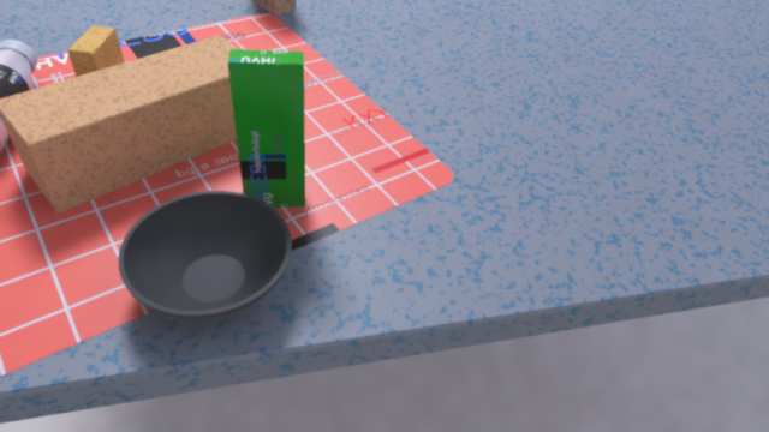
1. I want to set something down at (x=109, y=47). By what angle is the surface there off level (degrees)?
90
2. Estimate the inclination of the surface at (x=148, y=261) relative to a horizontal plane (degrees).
44
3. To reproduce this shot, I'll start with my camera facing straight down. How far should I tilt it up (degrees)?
46
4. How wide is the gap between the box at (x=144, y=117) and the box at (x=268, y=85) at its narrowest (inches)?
2
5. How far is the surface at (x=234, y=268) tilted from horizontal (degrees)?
1
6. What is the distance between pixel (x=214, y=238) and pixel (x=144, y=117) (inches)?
4
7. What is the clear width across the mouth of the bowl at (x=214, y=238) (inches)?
4
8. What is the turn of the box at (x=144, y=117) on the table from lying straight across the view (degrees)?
44
